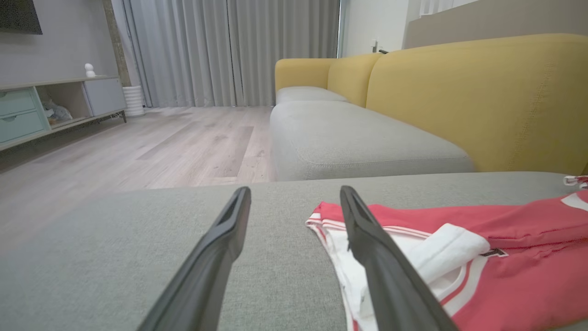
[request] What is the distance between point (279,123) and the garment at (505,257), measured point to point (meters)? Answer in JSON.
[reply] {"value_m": 0.980}
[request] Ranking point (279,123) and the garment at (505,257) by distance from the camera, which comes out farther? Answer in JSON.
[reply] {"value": "point (279,123)"}
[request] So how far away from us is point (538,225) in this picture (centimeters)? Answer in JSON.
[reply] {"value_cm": 23.6}
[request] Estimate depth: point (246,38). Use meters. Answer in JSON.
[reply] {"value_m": 3.116}
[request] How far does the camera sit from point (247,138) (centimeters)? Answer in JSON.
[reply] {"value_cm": 192.8}
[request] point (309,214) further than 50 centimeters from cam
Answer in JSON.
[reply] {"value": false}
